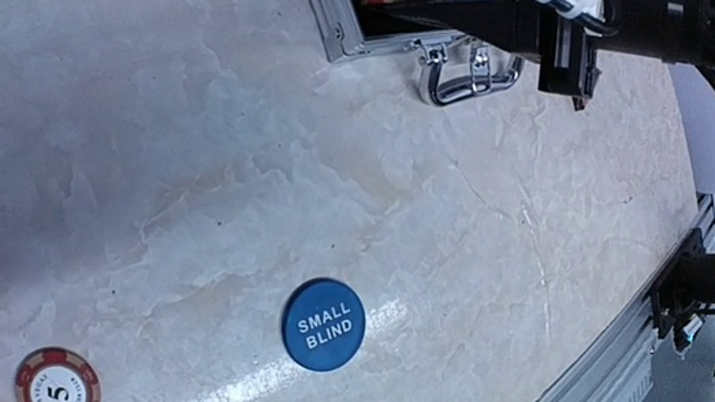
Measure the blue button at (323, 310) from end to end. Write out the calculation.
True size: about 5.0 cm
Endpoints: (323, 278), (323, 371)
Size in the image = 371 - 278 = 93 px
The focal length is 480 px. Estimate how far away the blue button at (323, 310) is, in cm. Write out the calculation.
Distance = focal length * true size / size in the image = 480 * 5.0 / 93 = 25.8 cm
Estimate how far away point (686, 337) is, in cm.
50.1
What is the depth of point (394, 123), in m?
0.282
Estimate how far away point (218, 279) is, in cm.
22.4
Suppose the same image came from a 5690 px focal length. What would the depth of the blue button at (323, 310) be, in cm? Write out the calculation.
Distance = focal length * true size / size in the image = 5690 * 5.0 / 93 = 305.9 cm
